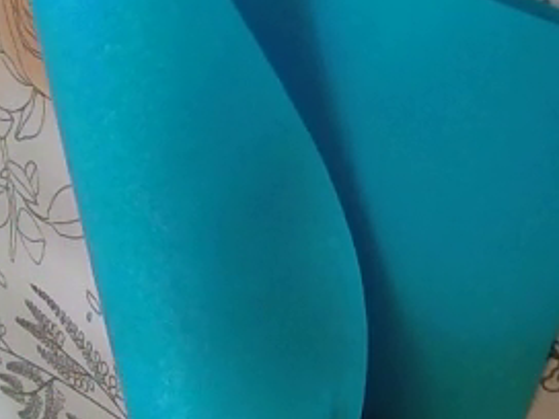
<question>What distance separates the paper @ x=305, y=179 from the camera, in cm? Answer in JSON.</question>
<answer>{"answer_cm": 7.9}</answer>
<question>Tell me the distance between the spot at pixel x=520, y=23 and the paper @ x=305, y=179. Use cm. Answer in JSON.</question>
<answer>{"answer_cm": 2.7}</answer>
<question>How far off is the spot at pixel x=543, y=130 from the spot at pixel x=253, y=157, in cm? Answer in JSON.</question>
<answer>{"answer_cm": 3.0}</answer>
<question>Give me the range from the camera to the spot at pixel x=340, y=200. Use cm. Answer in JSON.</question>
<answer>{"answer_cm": 7.8}</answer>
<question>If I'm looking through this camera, how far away is the spot at pixel x=253, y=157, in cm? Answer in JSON.</question>
<answer>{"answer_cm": 8.1}</answer>
<question>The spot at pixel x=243, y=19 — depth, in cm? Answer in JSON.</question>
<answer>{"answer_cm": 7.8}</answer>
<question>If you measured straight from the spot at pixel x=247, y=99 to the spot at pixel x=296, y=307 with a ruler, what would you get, in cm? Answer in JSON.</question>
<answer>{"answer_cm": 2.2}</answer>
